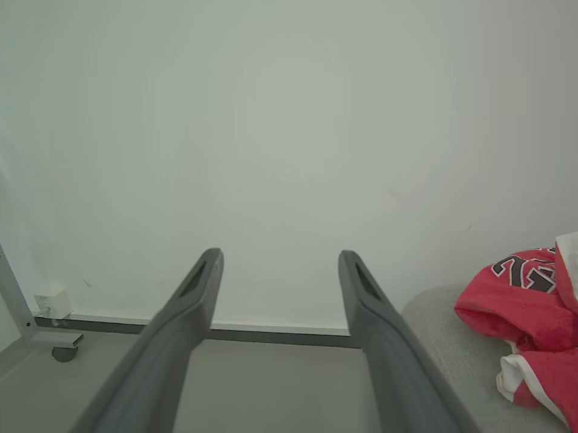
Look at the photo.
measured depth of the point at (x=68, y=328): 92 cm
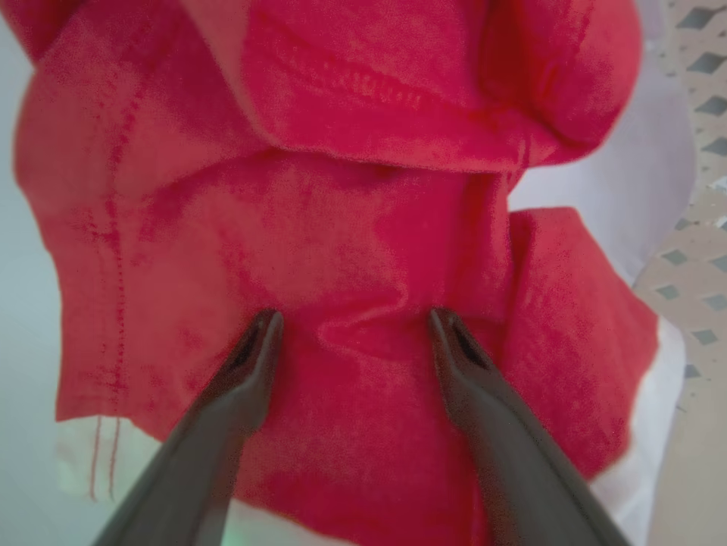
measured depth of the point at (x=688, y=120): 11 cm
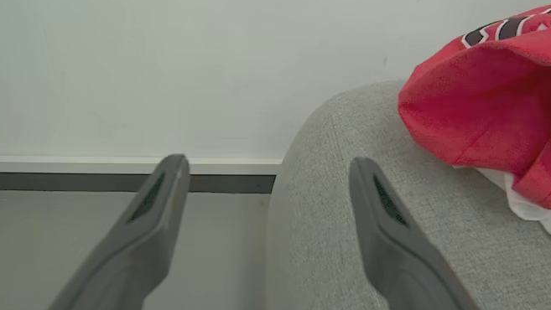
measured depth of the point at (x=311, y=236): 26 cm
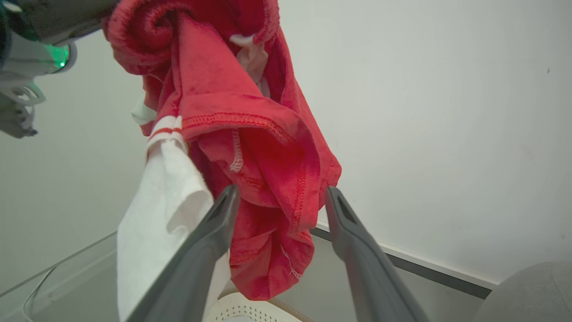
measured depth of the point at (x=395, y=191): 63 cm
